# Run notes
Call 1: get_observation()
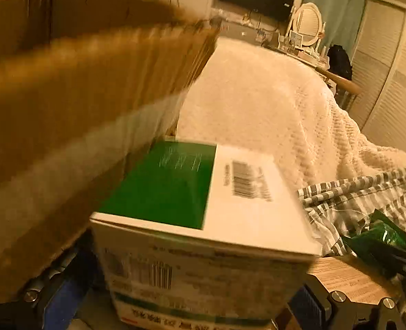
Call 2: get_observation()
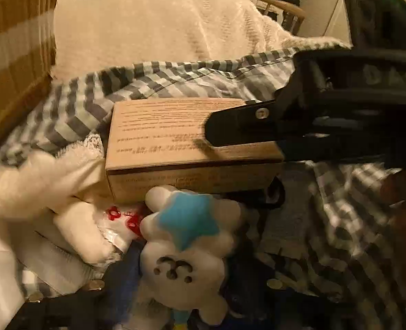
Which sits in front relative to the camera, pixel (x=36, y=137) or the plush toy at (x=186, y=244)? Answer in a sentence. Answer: Out of pixel (x=36, y=137) and the plush toy at (x=186, y=244), closest to the camera is the plush toy at (x=186, y=244).
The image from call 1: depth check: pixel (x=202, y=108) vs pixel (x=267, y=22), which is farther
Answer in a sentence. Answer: Given pixel (x=202, y=108) and pixel (x=267, y=22), the farther one from the lens is pixel (x=267, y=22).
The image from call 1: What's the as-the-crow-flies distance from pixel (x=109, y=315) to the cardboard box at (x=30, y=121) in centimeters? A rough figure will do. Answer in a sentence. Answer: The real-world distance between pixel (x=109, y=315) and the cardboard box at (x=30, y=121) is approximately 12 cm.
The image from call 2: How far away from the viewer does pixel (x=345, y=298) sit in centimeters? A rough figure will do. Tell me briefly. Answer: The z-distance from the camera to pixel (x=345, y=298) is 11 cm.
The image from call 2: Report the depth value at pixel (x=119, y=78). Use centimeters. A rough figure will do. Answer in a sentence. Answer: Seen from the camera, pixel (x=119, y=78) lies at a depth of 19 cm.
